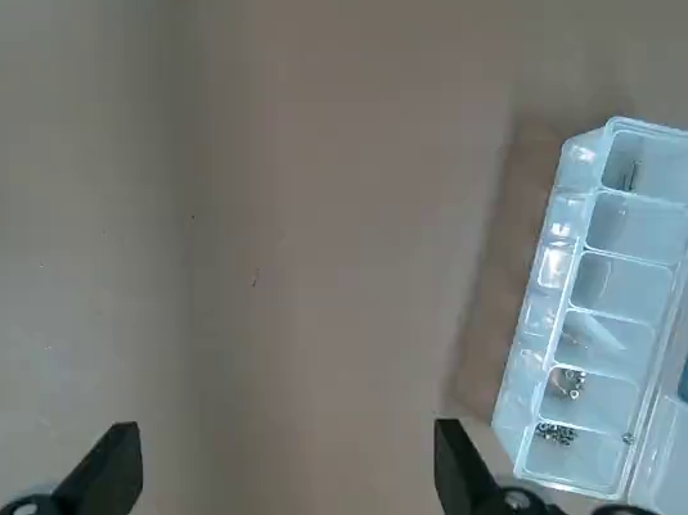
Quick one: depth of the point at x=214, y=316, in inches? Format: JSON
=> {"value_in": 22.1}
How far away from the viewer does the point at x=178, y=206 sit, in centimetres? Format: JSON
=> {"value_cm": 54.4}
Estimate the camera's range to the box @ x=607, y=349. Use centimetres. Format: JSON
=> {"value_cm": 50.9}
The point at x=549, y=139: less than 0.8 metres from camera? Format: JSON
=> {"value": true}
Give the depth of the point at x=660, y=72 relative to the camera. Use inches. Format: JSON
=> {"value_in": 21.4}
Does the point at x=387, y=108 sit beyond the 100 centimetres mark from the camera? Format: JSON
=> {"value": false}
